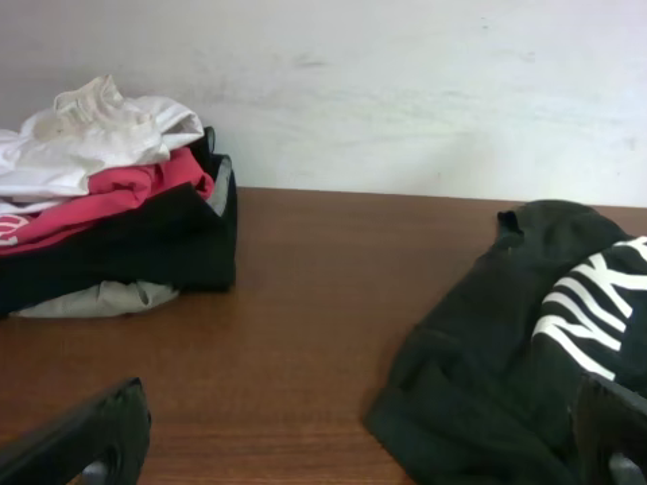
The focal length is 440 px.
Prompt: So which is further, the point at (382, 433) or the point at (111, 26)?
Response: the point at (111, 26)

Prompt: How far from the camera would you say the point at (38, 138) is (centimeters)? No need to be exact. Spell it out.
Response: forty-five centimetres

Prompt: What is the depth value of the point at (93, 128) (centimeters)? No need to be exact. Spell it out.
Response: forty-four centimetres

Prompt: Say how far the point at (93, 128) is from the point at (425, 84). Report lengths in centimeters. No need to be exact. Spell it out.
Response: thirty-eight centimetres

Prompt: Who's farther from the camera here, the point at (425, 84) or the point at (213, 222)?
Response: the point at (425, 84)

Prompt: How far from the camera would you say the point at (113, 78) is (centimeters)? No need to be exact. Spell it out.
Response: fifty-seven centimetres

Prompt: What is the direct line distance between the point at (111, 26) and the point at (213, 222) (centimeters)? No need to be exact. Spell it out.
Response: twenty-nine centimetres

